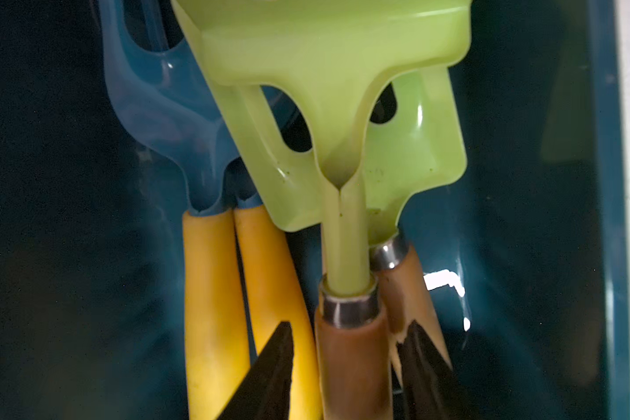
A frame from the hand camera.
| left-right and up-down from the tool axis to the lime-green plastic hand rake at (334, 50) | 0.003 m left, 0.080 m up |
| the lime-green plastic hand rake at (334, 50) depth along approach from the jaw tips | 0.018 m |
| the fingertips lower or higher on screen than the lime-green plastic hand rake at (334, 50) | lower |
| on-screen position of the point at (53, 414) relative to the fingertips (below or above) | below |
